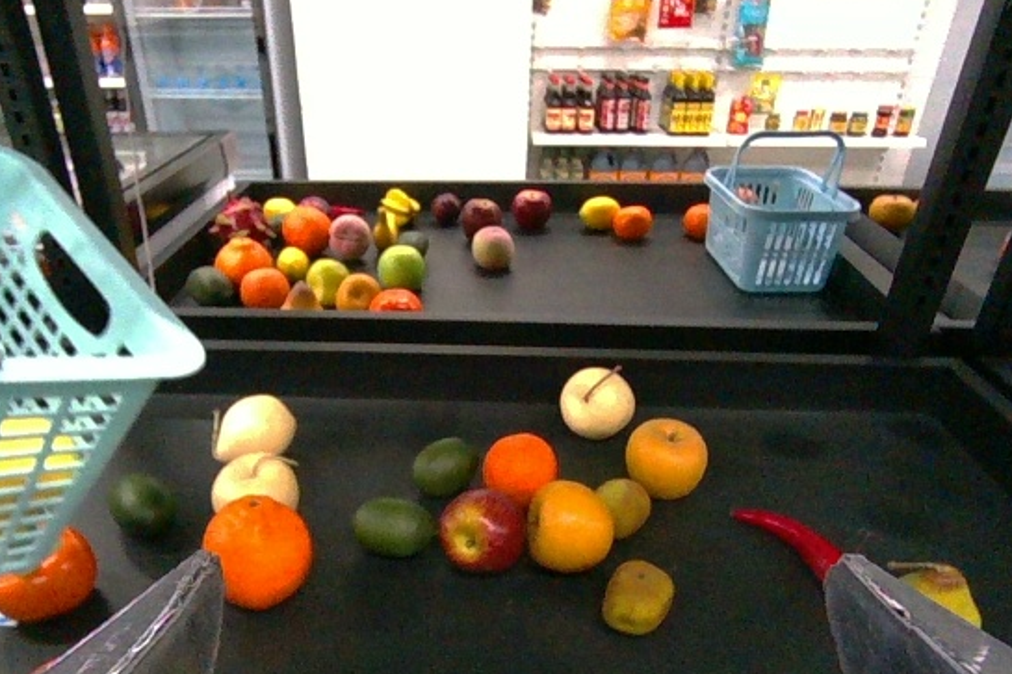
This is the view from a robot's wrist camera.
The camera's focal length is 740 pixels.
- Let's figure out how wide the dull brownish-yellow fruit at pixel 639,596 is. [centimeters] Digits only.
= 5.6
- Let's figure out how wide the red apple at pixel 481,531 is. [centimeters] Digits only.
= 8.0
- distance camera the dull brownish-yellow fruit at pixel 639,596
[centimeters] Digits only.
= 63.4
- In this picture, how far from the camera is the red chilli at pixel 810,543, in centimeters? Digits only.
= 72.2
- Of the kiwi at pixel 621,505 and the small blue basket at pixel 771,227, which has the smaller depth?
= kiwi
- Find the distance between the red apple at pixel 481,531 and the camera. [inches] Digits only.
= 26.7
